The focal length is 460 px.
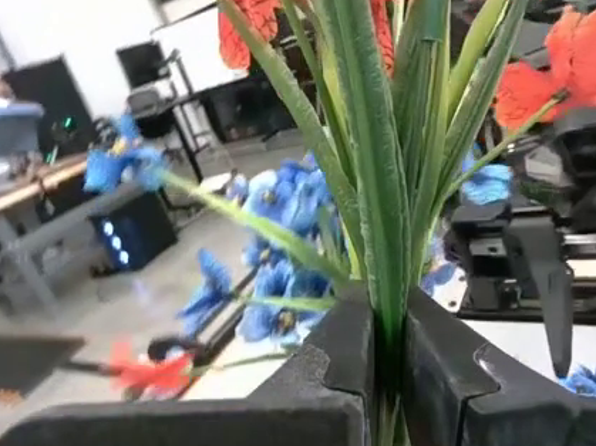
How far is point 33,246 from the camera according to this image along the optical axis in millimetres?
3230

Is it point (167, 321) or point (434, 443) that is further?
point (167, 321)

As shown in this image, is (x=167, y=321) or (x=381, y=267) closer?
(x=381, y=267)

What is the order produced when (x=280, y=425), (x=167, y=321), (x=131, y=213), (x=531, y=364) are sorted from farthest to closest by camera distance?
1. (x=131, y=213)
2. (x=167, y=321)
3. (x=531, y=364)
4. (x=280, y=425)

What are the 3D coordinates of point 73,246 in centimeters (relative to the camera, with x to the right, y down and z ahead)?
(-171.2, 18.2, 369.9)

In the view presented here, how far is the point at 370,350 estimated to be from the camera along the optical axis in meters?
0.074

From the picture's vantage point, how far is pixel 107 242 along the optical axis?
11.611 ft

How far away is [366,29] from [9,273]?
4050mm

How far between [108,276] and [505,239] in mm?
3808

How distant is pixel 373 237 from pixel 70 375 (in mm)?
2855

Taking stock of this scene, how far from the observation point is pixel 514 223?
0.823ft

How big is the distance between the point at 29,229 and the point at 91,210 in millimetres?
419

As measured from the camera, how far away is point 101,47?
452.3 cm

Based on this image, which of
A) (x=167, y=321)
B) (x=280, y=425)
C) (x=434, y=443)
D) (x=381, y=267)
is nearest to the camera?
(x=280, y=425)

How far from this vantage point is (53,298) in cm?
340.2

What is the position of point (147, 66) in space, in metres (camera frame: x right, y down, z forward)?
(-1.319, -1.389, 4.217)

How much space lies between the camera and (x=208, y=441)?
0.036 meters

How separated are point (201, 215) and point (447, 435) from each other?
4.325m

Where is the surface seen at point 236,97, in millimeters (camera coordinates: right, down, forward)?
(-656, -1382, 5160)

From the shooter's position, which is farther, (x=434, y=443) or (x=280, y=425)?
(x=434, y=443)

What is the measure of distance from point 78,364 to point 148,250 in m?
1.163

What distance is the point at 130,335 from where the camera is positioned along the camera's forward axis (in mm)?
2739

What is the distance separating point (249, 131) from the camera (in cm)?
530.3
